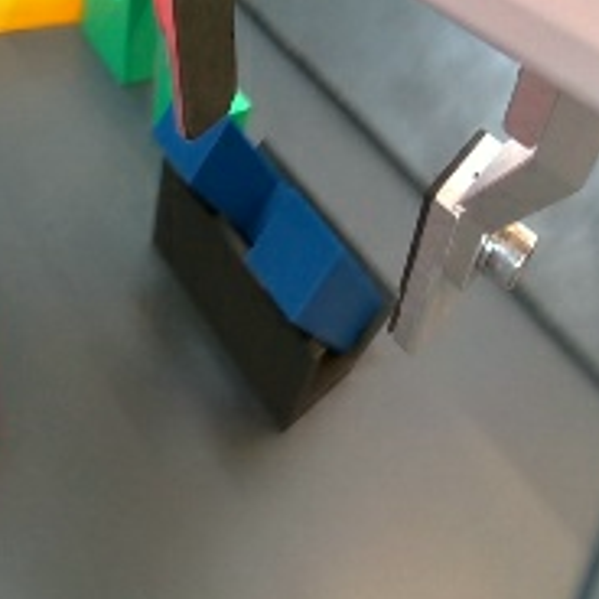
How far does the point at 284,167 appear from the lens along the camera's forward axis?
325 mm

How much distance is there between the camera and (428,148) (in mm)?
440

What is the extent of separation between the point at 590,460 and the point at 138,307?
0.29 m

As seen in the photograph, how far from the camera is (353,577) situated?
23.5 cm

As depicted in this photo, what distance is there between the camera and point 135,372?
0.25 m

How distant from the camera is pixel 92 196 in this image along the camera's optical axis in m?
0.30

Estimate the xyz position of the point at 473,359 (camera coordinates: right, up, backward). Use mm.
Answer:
(116, -30, -348)

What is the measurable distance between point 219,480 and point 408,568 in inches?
3.80

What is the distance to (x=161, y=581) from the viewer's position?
0.20m

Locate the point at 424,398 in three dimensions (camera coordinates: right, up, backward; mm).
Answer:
(75, -45, -313)

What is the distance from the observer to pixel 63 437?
21.9 cm

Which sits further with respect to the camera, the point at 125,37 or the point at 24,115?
the point at 125,37

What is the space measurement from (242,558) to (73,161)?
0.21 m

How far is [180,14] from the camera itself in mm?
147

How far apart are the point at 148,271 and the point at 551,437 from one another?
0.27m

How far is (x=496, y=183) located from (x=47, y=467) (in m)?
0.20

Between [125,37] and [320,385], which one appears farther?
[125,37]

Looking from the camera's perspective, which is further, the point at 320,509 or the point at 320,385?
the point at 320,385

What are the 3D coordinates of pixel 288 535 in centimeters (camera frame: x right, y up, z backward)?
(-0.5, -8.2, -23.4)

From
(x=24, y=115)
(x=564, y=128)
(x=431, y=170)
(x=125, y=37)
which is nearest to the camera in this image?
(x=564, y=128)

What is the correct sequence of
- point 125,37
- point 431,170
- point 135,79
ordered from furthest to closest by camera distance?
point 431,170 → point 135,79 → point 125,37

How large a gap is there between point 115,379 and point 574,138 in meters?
0.21

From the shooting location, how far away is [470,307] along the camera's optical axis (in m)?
0.38
